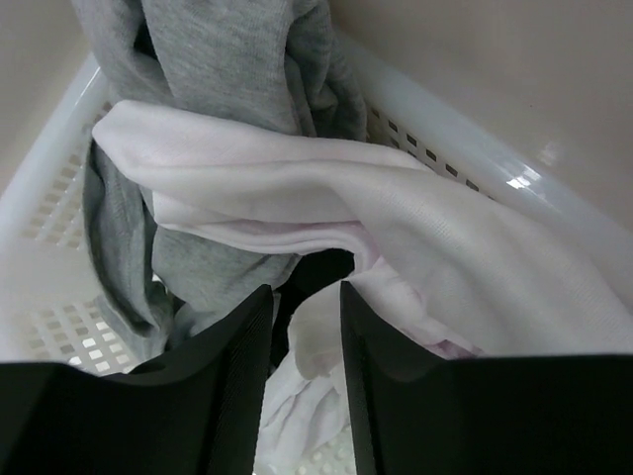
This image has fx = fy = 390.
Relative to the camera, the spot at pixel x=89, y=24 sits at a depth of 12.6 cm.
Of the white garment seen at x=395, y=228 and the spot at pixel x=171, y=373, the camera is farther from the white garment seen at x=395, y=228.
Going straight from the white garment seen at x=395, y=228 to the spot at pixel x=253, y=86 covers 5.8 cm.
